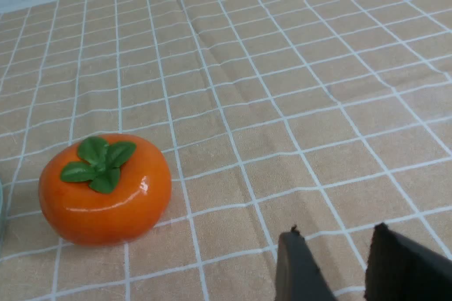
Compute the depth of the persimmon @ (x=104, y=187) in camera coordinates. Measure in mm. 248 millimeters
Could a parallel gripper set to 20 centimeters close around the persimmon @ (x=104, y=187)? yes
